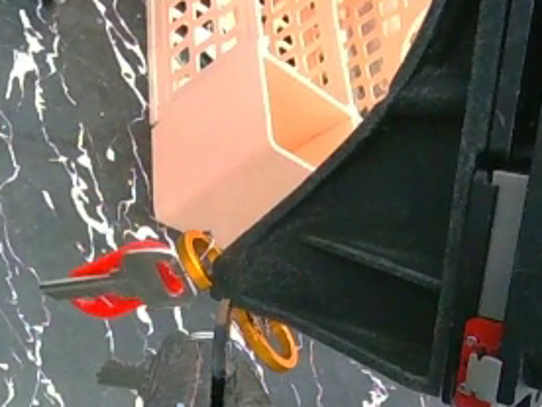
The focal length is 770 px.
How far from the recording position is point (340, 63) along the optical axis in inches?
19.23

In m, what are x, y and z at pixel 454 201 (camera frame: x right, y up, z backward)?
(0.035, 0.000, -0.149)

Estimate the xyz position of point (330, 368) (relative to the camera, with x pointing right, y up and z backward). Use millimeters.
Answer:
(39, -107, -496)

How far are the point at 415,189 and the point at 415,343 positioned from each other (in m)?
0.032

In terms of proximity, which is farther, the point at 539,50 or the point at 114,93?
the point at 114,93

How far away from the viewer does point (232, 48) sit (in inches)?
16.98

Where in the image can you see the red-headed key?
[105, 284]

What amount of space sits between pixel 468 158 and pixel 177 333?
27.6 centimetres

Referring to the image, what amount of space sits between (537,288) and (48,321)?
0.832 ft

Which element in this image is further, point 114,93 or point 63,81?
point 114,93

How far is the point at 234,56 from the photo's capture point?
427mm

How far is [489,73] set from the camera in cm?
14.3

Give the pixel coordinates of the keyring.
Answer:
(273, 343)

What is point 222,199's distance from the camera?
0.419m

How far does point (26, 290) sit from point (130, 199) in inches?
3.81

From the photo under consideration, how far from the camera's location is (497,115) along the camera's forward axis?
5.68 inches

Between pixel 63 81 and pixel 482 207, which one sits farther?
pixel 63 81

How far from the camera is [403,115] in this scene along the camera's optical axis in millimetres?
163

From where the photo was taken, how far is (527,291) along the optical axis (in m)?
0.141
